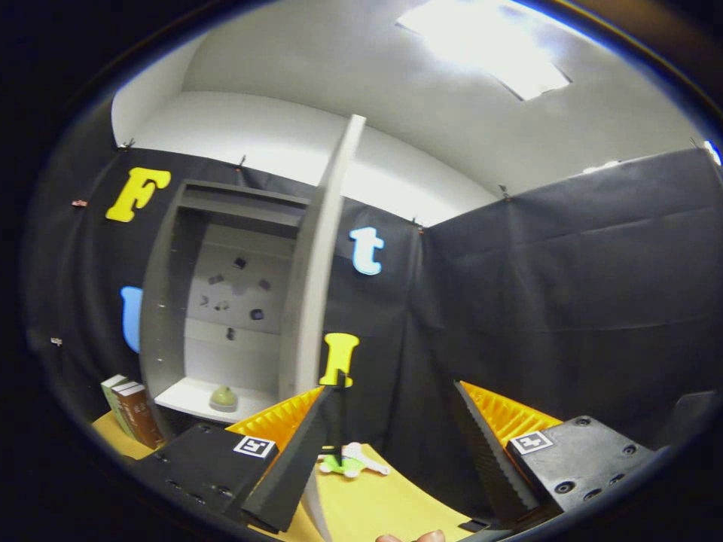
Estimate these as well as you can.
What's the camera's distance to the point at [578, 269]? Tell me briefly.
It's 48.7cm away.
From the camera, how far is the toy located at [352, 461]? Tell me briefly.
41.3cm.
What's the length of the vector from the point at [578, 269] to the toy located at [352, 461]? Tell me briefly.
Just about 82.3cm.
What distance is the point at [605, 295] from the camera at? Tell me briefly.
Its depth is about 39.1cm.
